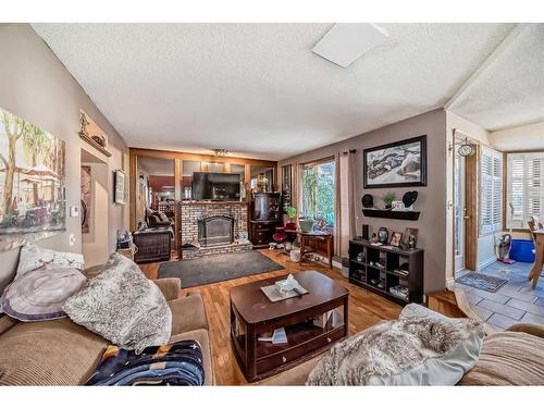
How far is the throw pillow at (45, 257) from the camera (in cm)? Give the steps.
Edges: (17, 266), (83, 257)
True span ≈ 37.8 cm
Span in pixels = √((83 − 17)² + (266 − 257)²) = 67 px
Focal length ≈ 200 px
Depth = focal length × true span ÷ span in pixels = 200 × 37.8 ÷ 67 = 112.8 cm
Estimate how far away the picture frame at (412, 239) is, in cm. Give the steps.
Edges: (411, 228), (411, 248)
True span ≈ 27.2 cm
Span in pixels = 248 − 228 = 20 px
Depth = focal length × true span ÷ span in pixels = 200 × 27.2 ÷ 20 = 272.0 cm
